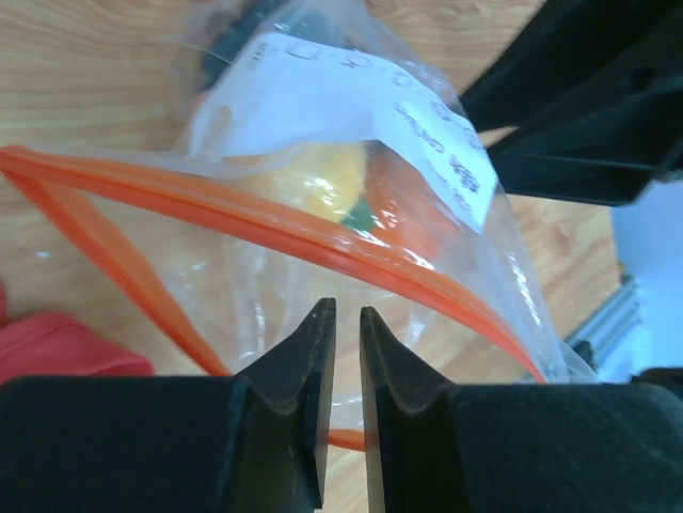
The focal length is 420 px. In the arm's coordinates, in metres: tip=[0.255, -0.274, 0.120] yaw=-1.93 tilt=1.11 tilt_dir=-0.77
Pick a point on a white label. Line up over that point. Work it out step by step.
White label: pixel (290, 91)
Spot straight below the gripper: (224, 305)
Offset right in the picture ≈ -0.032 m (measured in the arm's xy plane; from this camera angle, the point appears right of the landing spot)
Offset up in the picture ≈ 0.068 m
Picture right, in the arm's axes = (cos(yaw), sin(yaw)) = (cos(-1.93), sin(-1.93)) = (-0.352, -0.936)
Picture up, in the arm's axes = (-sin(yaw), cos(yaw)) = (0.936, -0.352)
Move = offset right × picture right + offset up × picture up = -0.032 × (-0.352, -0.936) + 0.068 × (0.936, -0.352) = (0.075, 0.006) m
Target = tip + move = (0.255, -0.274) + (0.075, 0.006) = (0.330, -0.268) m
Distance to move = √(0.075² + 0.006²) = 0.075 m
Lined up to begin with (within 0.02 m)? 0.075 ≥ 0.02, so no
